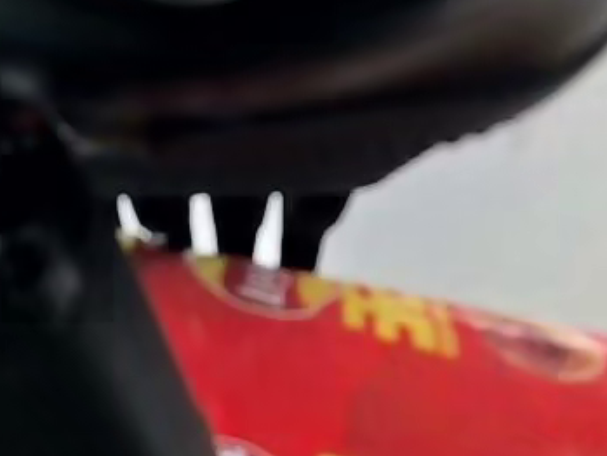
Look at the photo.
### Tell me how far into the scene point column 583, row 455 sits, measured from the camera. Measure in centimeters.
13.5 cm

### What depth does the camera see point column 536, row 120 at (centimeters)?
39.8 cm

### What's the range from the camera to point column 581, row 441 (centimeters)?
13.6 cm

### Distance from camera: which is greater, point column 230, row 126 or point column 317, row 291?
Point column 317, row 291

